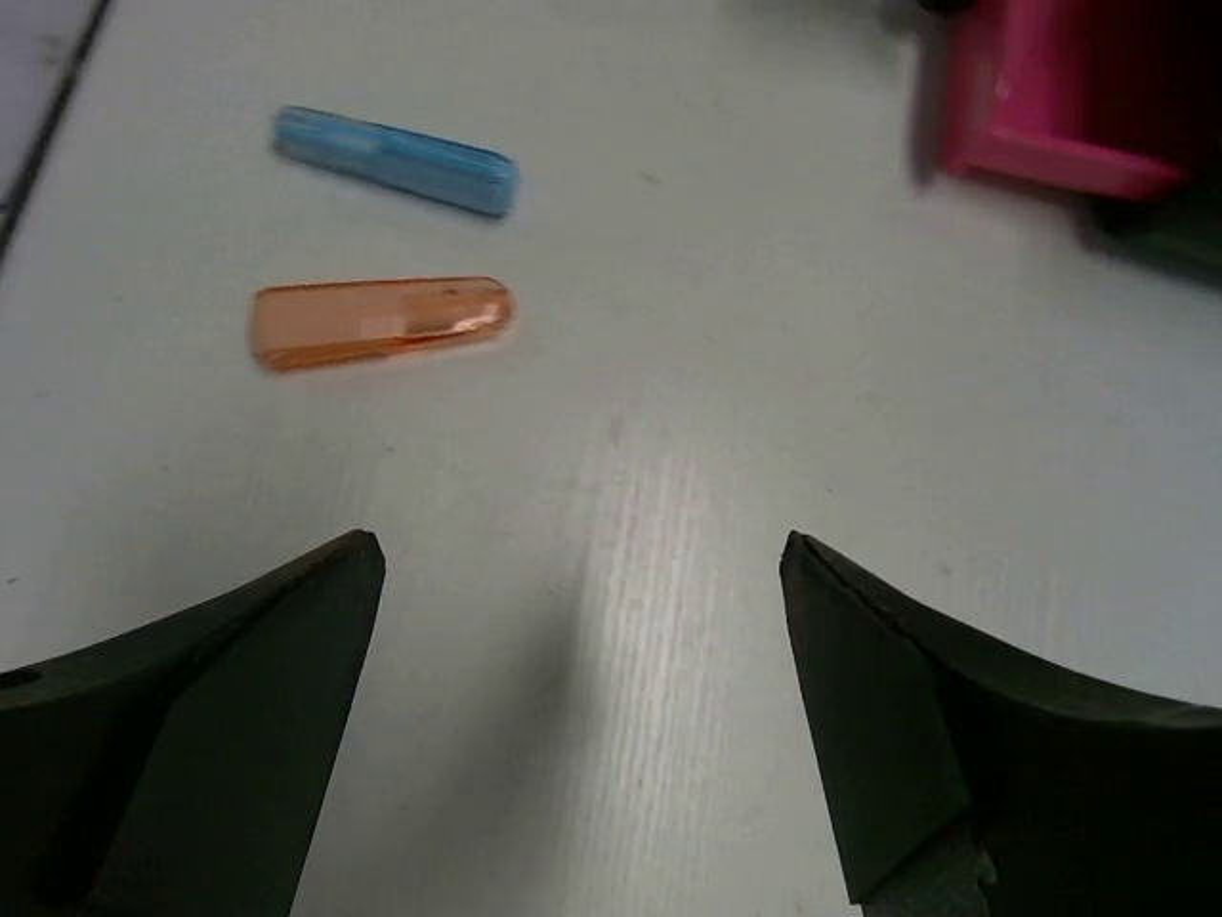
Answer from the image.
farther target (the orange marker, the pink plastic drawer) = pink plastic drawer
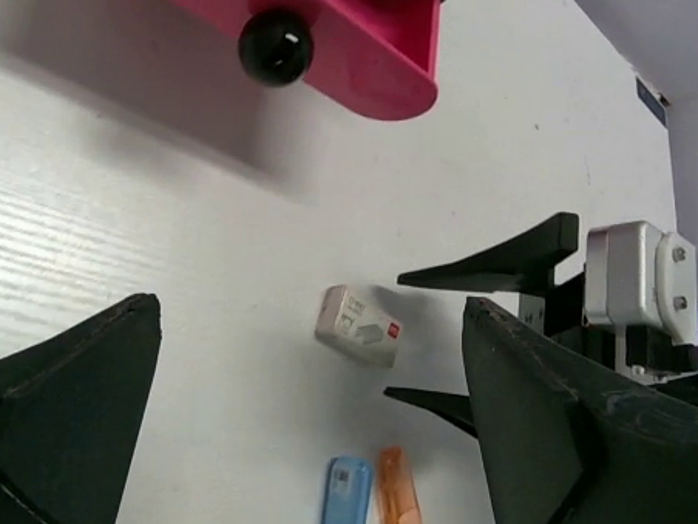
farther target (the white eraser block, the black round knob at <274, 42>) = white eraser block
